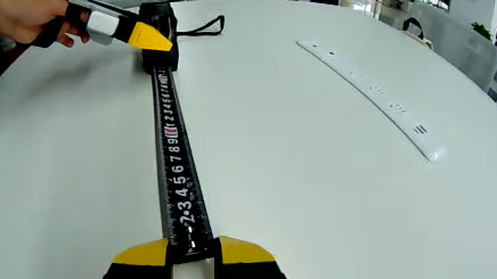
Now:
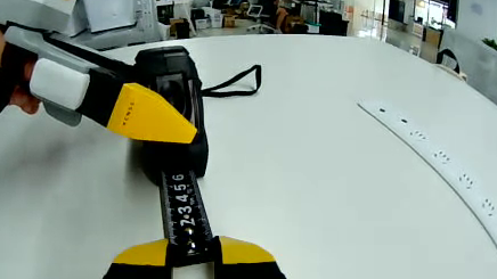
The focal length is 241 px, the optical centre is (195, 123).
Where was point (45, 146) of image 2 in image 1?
[73, 66]
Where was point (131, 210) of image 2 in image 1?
[134, 84]
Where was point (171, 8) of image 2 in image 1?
out of view
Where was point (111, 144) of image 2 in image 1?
[120, 60]
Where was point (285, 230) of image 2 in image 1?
[219, 89]
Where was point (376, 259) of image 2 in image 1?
[276, 107]
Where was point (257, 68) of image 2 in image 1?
[222, 17]
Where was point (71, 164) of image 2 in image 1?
[95, 71]
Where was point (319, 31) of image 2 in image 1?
[310, 1]
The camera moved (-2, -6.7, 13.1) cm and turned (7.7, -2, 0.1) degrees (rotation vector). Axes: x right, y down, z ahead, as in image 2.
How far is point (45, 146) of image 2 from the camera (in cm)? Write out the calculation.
Match in image 1: (73, 66)
Lens distortion: too large to triangulate
Depth by eye ≈ 21.9 cm
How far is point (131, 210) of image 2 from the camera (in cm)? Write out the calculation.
Match in image 1: (134, 84)
Lens distortion: too large to triangulate
Depth by eye ≈ 15.0 cm
